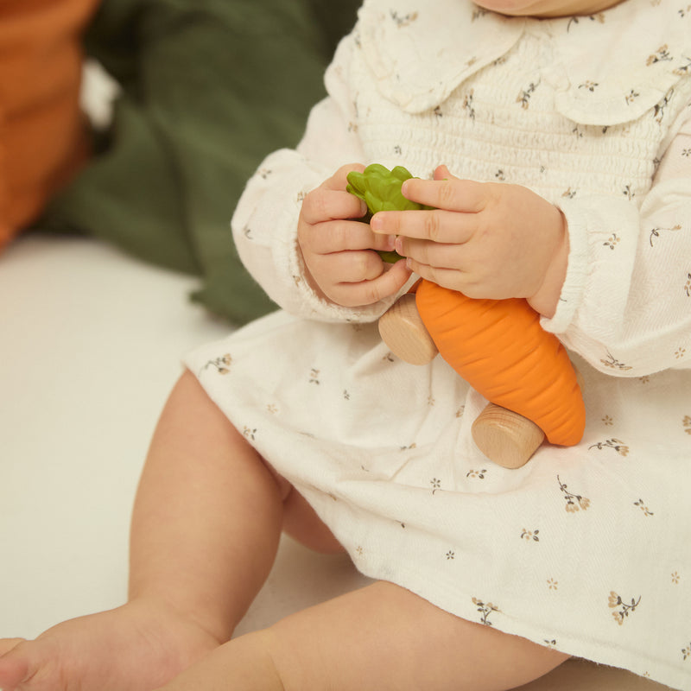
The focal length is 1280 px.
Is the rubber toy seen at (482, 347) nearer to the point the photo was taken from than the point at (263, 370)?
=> Yep.
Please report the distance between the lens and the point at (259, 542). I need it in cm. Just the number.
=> 54.7
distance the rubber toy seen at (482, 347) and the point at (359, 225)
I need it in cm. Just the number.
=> 6.9
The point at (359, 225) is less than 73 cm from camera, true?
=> Yep.
